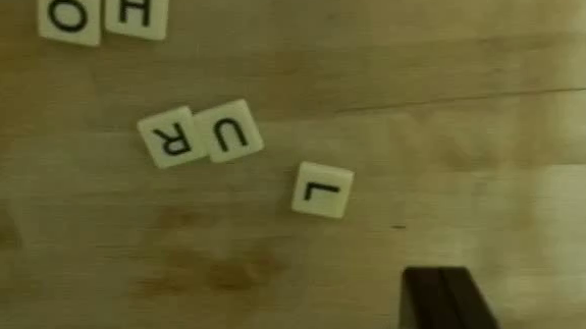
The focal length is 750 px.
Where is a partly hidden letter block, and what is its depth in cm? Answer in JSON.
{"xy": [171, 135], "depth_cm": 25.1}
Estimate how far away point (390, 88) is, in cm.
24.4
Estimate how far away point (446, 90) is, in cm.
24.4
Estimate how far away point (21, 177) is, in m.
0.266
